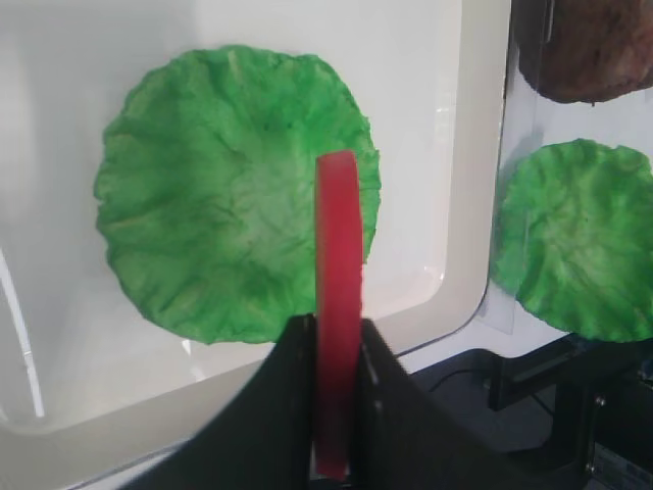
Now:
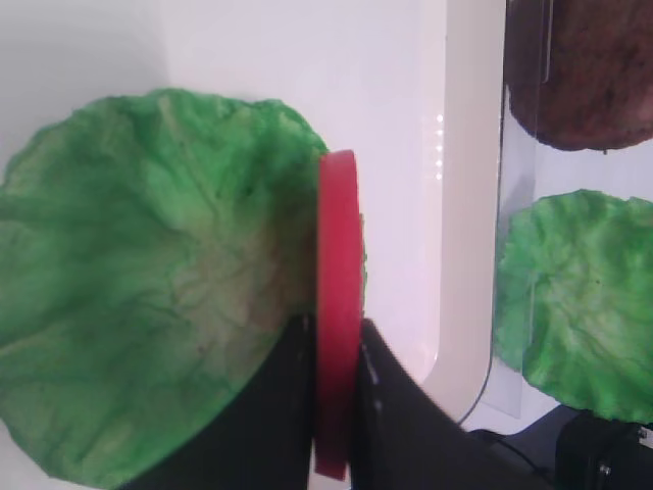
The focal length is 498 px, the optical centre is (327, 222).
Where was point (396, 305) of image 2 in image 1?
[408, 232]
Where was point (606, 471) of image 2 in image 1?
[601, 402]
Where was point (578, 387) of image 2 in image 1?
[566, 312]
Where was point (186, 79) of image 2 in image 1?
[243, 36]
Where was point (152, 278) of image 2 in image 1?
[217, 185]
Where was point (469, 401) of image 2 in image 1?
[463, 319]
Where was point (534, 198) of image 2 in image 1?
[538, 146]
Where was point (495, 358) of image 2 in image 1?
[494, 284]
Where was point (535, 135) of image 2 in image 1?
[536, 89]
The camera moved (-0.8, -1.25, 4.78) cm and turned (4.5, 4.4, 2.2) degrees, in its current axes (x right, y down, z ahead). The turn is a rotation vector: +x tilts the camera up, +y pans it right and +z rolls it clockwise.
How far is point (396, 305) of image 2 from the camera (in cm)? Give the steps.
In image 1: (408, 232)
Lens distortion: small
Corrected for the turn = (408, 232) rotated by (-4.5, -4.4, -2.2) degrees = (370, 269)
Shift in y = 269 − 305 = -36 px
Pixels from centre = 269 − 222 = 47 px
Depth = (focal length × move down − pixels from centre × move ahead) / shift = (498 × (-1.25) − 47 × 4.78) / (-36) = (-622.5 − 224.66) / (-36) = -847.16 / (-36) = 23.5 cm
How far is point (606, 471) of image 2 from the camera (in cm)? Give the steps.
In image 1: (601, 402)
Lens distortion: small
Corrected for the turn = (601, 402) rotated by (-4.5, -4.4, -2.2) degrees = (568, 429)
Shift in y = 429 − 471 = -42 px
Pixels from centre = 429 − 222 = 207 px
Depth = (focal length × move down − pixels from centre × move ahead) / shift = (498 × (-1.25) − 207 × 4.78) / (-42) = (-622.5 − 989.46) / (-42) = -1611.96 / (-42) = 38.4 cm
